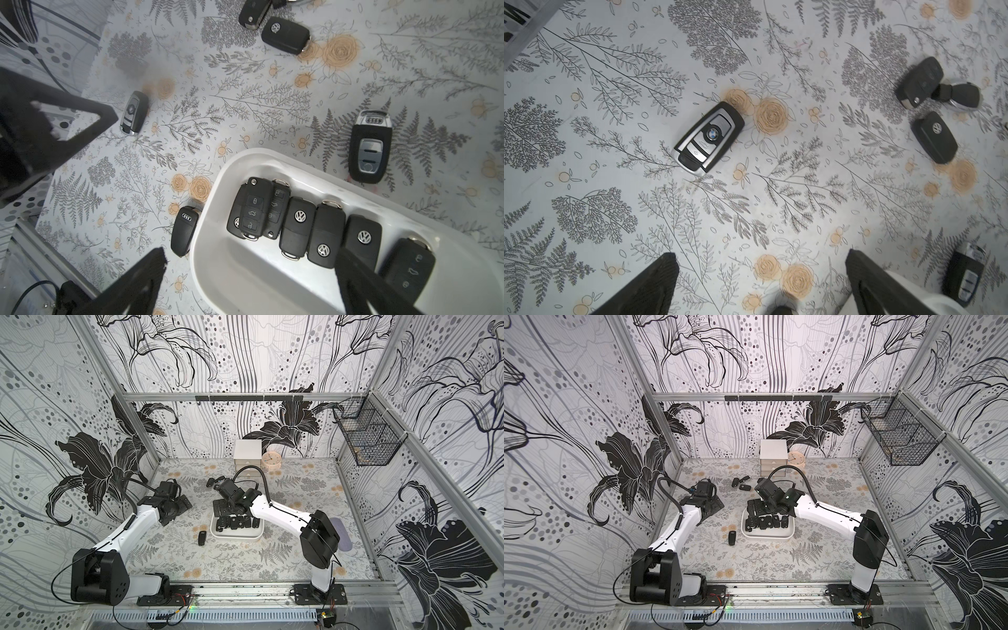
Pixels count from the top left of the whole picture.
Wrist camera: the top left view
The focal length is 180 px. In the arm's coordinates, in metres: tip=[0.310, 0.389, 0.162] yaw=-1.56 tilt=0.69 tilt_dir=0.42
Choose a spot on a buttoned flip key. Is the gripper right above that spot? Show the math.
Buttoned flip key: at (252, 209)
Spot straight below the gripper: (282, 220)
Offset right in the image ≈ -0.033 m
Offset up in the image ≈ 0.011 m
Image right, in the arm's axes = (cos(yaw), sin(yaw)) = (cos(-1.56), sin(-1.56)) = (0.011, -1.000)
Image up, in the arm's axes = (-sin(yaw), cos(yaw)) = (1.000, 0.011)
Move = offset right × image right + offset up × image up = -0.033 × (0.011, -1.000) + 0.011 × (1.000, 0.011) = (0.011, 0.033) m
Target = tip + move = (0.310, 0.389) + (0.011, 0.033) = (0.321, 0.422) m
Distance to move = √(0.011² + 0.033²) = 0.035 m
Lined up (within 0.02 m)? 0.035 ≥ 0.02, so no
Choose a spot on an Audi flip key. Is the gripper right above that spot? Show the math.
Audi flip key: at (185, 232)
Spot straight below the gripper: (282, 220)
Offset right in the image ≈ -0.137 m
Offset up in the image ≈ -0.024 m
Image right, in the arm's axes = (cos(yaw), sin(yaw)) = (cos(-1.56), sin(-1.56)) = (0.011, -1.000)
Image up, in the arm's axes = (-sin(yaw), cos(yaw)) = (1.000, 0.011)
Move = offset right × image right + offset up × image up = -0.137 × (0.011, -1.000) + (-0.024) × (1.000, 0.011) = (-0.026, 0.137) m
Target = tip + move = (0.310, 0.389) + (-0.026, 0.137) = (0.284, 0.526) m
Distance to move = √((-0.026)² + 0.137²) = 0.139 m
Lined up (within 0.02 m)? 0.139 ≥ 0.02, so no
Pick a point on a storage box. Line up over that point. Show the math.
Storage box: at (240, 273)
Spot straight below the gripper: (282, 220)
Offset right in the image ≈ -0.058 m
Offset up in the image ≈ -0.067 m
Image right, in the arm's axes = (cos(yaw), sin(yaw)) = (cos(-1.56), sin(-1.56)) = (0.011, -1.000)
Image up, in the arm's axes = (-sin(yaw), cos(yaw)) = (1.000, 0.011)
Move = offset right × image right + offset up × image up = -0.058 × (0.011, -1.000) + (-0.067) × (1.000, 0.011) = (-0.068, 0.057) m
Target = tip + move = (0.310, 0.389) + (-0.068, 0.057) = (0.242, 0.446) m
Distance to move = √((-0.068)² + 0.057²) = 0.089 m
Lined up already (within 0.02 m)? 0.089 ≥ 0.02, so no
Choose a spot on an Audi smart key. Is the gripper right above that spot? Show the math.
Audi smart key: at (370, 147)
Spot straight below the gripper: (282, 220)
Offset right in the image ≈ 0.098 m
Offset up in the image ≈ 0.078 m
Image right, in the arm's axes = (cos(yaw), sin(yaw)) = (cos(-1.56), sin(-1.56)) = (0.011, -1.000)
Image up, in the arm's axes = (-sin(yaw), cos(yaw)) = (1.000, 0.011)
Move = offset right × image right + offset up × image up = 0.098 × (0.011, -1.000) + 0.078 × (1.000, 0.011) = (0.079, -0.097) m
Target = tip + move = (0.310, 0.389) + (0.079, -0.097) = (0.389, 0.292) m
Distance to move = √(0.079² + (-0.097)²) = 0.125 m
Lined up (within 0.02 m)? 0.125 ≥ 0.02, so no
